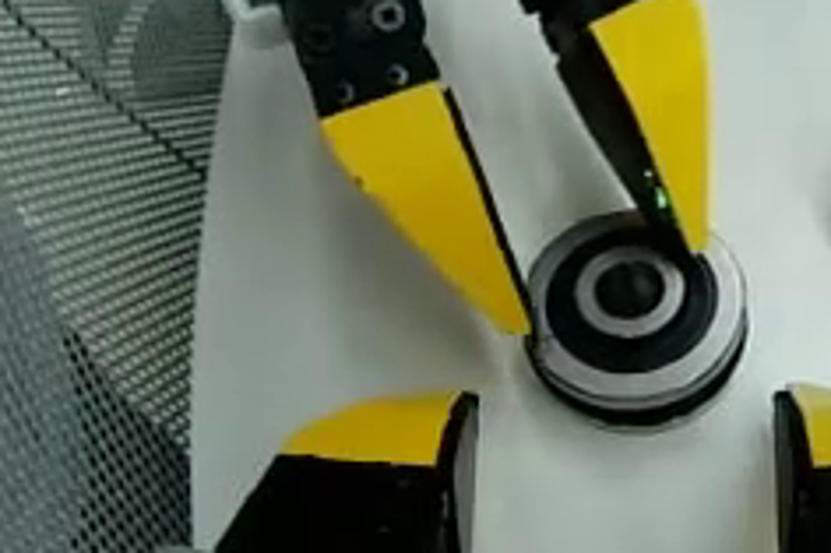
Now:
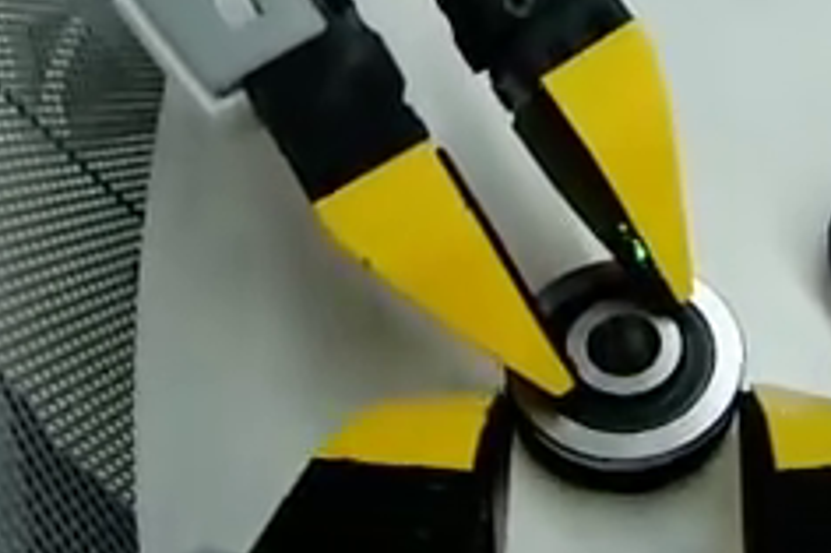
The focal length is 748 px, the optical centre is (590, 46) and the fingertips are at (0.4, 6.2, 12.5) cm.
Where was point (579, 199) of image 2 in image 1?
[610, 144]
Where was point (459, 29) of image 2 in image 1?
out of view
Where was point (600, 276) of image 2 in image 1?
[620, 222]
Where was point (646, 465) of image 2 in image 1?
[647, 404]
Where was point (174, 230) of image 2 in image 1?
[235, 186]
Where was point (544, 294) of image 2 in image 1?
[565, 235]
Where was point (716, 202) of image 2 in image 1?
[738, 150]
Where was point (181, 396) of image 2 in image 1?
[238, 347]
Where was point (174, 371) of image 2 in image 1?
[232, 324]
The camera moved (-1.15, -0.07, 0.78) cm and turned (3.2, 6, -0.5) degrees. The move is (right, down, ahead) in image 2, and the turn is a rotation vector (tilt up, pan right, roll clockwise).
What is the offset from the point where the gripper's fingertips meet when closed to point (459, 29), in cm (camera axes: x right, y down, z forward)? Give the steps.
Match in image 1: out of view, so can't triangulate
Depth: about 13.2 cm
Right of the camera = (x - centre x) * depth / focal length = (459 - 590) * 13.2 / 748 = -2.3 cm
Down from the camera = (y - centre y) * depth / focal length = (29 - 46) * 13.2 / 748 = -0.3 cm
Offset = (right, down, depth) - fingertips = (-2.3, -0.3, 13.2) - (0.4, 6.2, 12.5) = (-2.7, -6.5, 0.7) cm
Between the fingers? no
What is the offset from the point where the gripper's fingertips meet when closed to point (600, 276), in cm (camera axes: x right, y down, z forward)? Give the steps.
Match in image 1: (620, 222)
Lens distortion: small
With the camera's turn undone = (620, 222) rotated by (-3.2, -6, 0.5) degrees = (540, 267)
Parallax in x = 540 - 600 = -60 px
Pixels from centre = 540 - 590 = -50 px
Depth = (focal length * move right - pixels from centre * move ahead) / parallax = (748 * (-1.15) - (-50) * 0.78) / (-60) = (-860.2 - (-39)) / (-60) = -821.2 / (-60) = 13.7 cm
Right of the camera: about 0.2 cm
Down from the camera: about 4.4 cm
Offset = (right, down, depth) - fingertips = (0.2, 4.4, 13.7) - (0.4, 6.2, 12.5) = (-0.2, -1.8, 1.2) cm
Between the fingers? no
